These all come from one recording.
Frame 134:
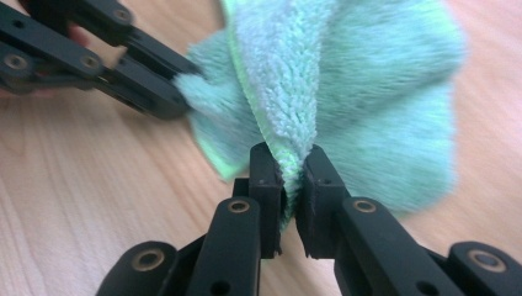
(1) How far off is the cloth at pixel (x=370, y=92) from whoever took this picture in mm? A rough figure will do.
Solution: Around 116 millimeters.
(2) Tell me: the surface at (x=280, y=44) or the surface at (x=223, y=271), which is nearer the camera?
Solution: The surface at (x=223, y=271).
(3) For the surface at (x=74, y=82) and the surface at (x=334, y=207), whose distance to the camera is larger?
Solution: The surface at (x=74, y=82).
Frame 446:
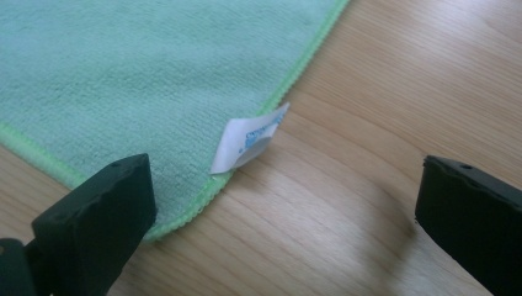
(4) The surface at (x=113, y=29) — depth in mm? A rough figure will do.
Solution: Around 128 millimeters.
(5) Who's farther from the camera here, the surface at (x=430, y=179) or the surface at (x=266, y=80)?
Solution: The surface at (x=266, y=80).
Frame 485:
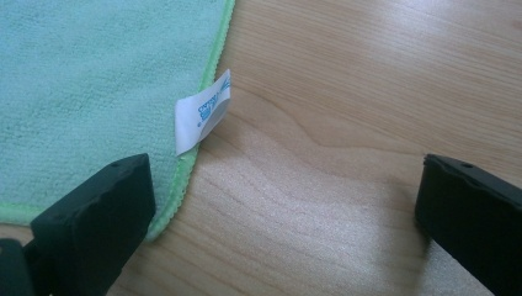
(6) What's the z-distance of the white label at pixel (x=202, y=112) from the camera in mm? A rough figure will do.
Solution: Around 94 millimeters.
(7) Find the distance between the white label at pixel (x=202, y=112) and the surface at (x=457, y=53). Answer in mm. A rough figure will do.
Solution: Around 127 millimeters.
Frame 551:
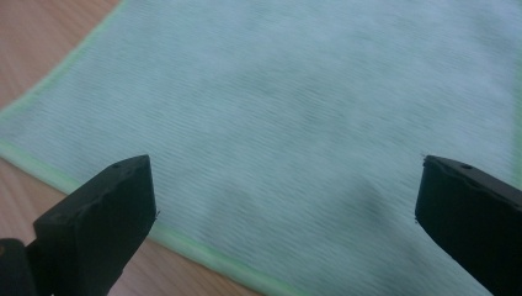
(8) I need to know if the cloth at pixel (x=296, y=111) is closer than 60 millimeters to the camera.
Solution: No.
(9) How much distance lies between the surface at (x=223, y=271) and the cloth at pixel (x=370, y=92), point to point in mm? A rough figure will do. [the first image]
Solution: Around 99 millimeters.
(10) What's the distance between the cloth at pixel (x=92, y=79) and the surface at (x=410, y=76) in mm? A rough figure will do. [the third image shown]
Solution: Around 138 millimeters.
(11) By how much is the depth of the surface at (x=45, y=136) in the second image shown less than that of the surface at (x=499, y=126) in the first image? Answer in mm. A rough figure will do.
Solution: 32 millimeters.
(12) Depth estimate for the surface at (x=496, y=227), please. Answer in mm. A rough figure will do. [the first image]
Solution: Around 117 millimeters.
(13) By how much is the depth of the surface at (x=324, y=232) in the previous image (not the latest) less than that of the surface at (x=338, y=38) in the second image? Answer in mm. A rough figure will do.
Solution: 44 millimeters.
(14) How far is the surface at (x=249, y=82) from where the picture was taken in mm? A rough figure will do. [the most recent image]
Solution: Around 151 millimeters.
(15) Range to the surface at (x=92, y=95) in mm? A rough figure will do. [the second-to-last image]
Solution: Around 104 millimeters.
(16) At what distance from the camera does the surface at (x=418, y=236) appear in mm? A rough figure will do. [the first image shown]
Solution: Around 117 millimeters.
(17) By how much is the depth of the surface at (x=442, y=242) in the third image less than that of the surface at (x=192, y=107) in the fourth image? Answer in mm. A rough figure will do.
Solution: 70 millimeters.
